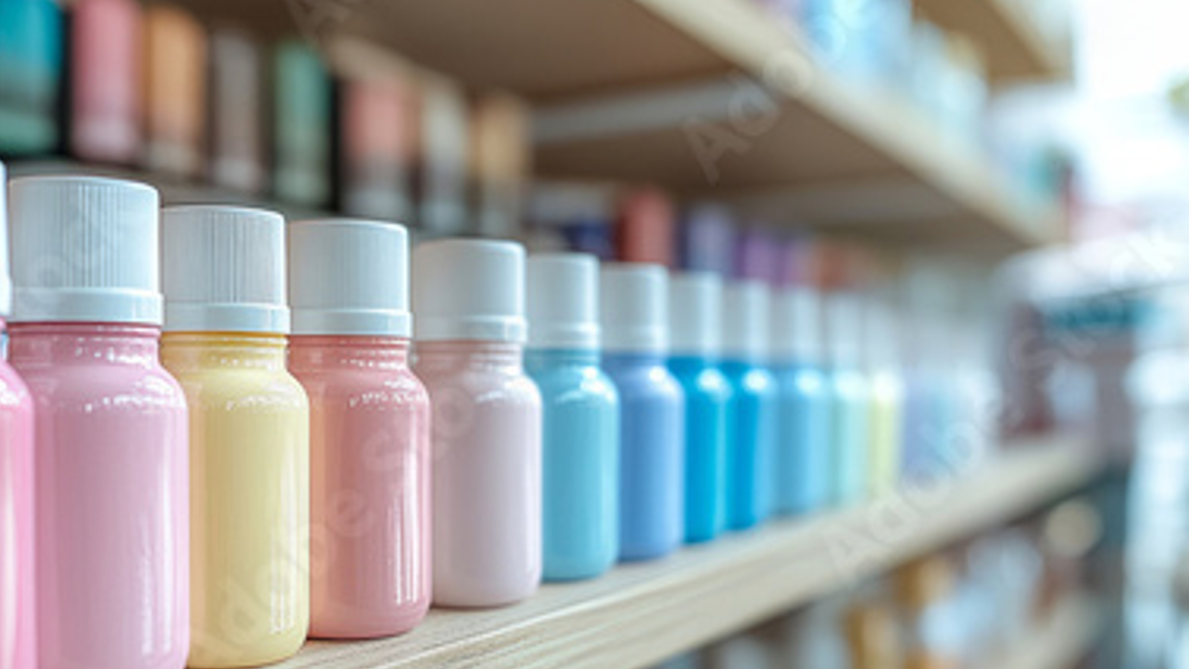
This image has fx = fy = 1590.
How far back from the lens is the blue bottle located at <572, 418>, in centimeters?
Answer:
42.3
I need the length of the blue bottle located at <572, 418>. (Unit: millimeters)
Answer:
87
